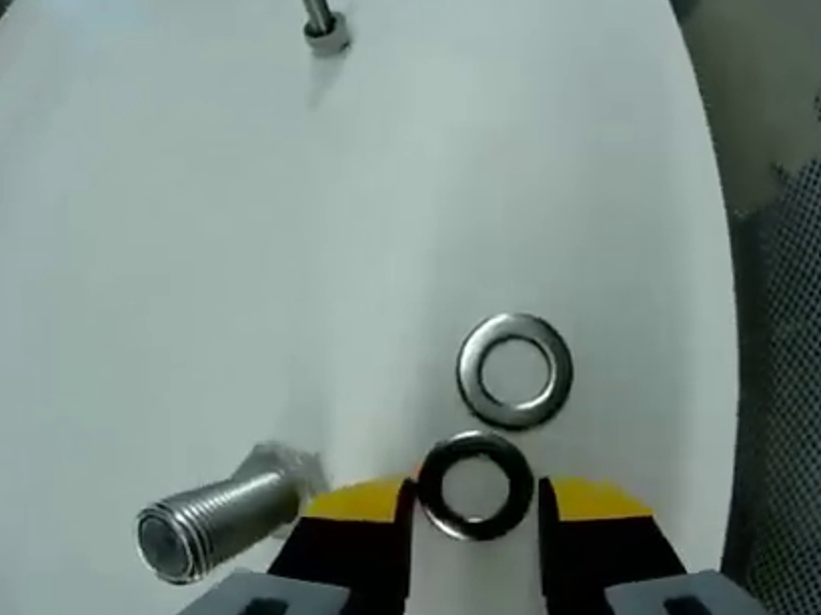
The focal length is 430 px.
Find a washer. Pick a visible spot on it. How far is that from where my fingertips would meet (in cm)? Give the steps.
Where the fingertips would meet: at (459, 455), depth: about 12.4 cm
Washer: at (515, 415), depth: about 12.8 cm
Forward = object depth - fingertip depth = 12.8 - 12.4 = 0.4 cm
Right of the fingertips: about 1.8 cm
Down from the fingertips: about -1.2 cm
Total distance = sqrt(forward^2 + right^2 + down^2) = sqrt(0.4^2 + 1.8^2 + (-1.2)^2) = 2.2 cm
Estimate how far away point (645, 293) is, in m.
0.14
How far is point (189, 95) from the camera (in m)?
0.17
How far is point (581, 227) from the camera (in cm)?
14.3
